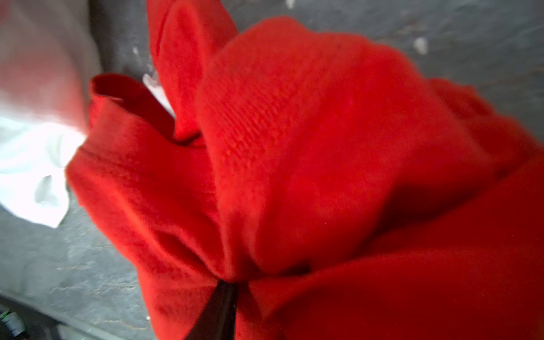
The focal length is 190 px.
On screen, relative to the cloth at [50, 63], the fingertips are lower.
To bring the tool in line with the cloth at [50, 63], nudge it left.
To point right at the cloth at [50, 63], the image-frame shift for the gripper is up.
